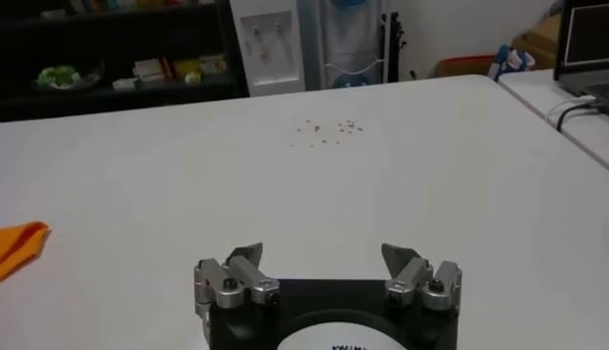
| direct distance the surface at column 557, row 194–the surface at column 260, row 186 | 34.2 centimetres |
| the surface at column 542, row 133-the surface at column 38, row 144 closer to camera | The surface at column 542, row 133 |
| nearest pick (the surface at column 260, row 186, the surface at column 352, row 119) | The surface at column 260, row 186 |
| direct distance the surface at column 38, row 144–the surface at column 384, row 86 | 65.9 centimetres |
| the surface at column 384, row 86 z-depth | 61.1 centimetres |
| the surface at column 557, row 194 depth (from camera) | 34.0 centimetres |
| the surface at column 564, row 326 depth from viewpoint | 23.4 centimetres |
